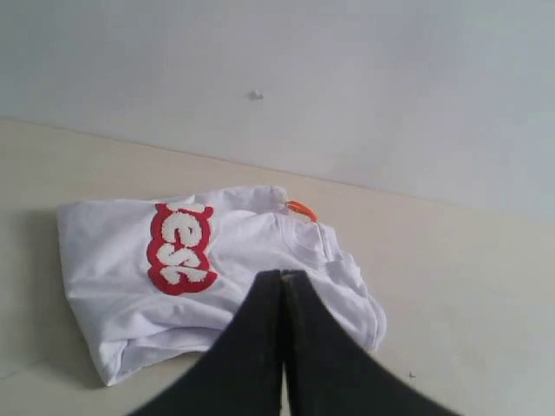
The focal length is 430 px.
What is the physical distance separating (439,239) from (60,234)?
57.6cm

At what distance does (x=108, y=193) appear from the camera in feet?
1.813

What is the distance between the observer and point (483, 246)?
75.7cm

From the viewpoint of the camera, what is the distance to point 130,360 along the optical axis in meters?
0.360

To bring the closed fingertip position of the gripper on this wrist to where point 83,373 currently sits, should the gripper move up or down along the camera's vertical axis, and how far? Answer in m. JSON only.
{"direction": "down", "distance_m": 0.118}

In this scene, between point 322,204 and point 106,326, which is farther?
point 322,204

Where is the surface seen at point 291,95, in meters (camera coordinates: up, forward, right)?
(0.146, 0.667, 0.025)

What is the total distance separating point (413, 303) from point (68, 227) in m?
0.426

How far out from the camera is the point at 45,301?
1.289ft

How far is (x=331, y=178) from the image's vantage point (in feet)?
2.569

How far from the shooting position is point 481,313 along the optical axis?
0.593 meters

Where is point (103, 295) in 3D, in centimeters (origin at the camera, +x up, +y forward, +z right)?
(-9.5, 38.5, -15.4)

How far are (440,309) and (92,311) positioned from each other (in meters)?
0.430

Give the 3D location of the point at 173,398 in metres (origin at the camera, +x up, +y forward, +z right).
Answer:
(-0.031, 0.063, -0.015)

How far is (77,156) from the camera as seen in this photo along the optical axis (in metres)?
0.597

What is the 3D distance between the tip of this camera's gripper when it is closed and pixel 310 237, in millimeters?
447

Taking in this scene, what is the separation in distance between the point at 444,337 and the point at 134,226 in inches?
15.41

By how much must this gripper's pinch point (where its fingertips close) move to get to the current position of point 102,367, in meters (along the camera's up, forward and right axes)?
(-0.110, 0.224, -0.140)

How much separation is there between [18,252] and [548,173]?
90.8 cm

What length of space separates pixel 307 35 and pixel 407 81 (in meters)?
0.184

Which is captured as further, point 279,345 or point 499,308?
point 499,308

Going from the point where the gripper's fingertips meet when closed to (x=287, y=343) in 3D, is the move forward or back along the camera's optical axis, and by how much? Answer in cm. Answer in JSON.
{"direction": "back", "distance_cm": 2.3}

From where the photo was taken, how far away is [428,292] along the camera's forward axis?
23.42 inches

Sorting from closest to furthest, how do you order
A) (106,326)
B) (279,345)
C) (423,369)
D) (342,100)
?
(279,345) → (106,326) → (423,369) → (342,100)

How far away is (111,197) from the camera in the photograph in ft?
1.796

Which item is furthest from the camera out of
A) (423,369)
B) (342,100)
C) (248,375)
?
(342,100)

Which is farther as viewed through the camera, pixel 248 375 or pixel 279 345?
pixel 279 345
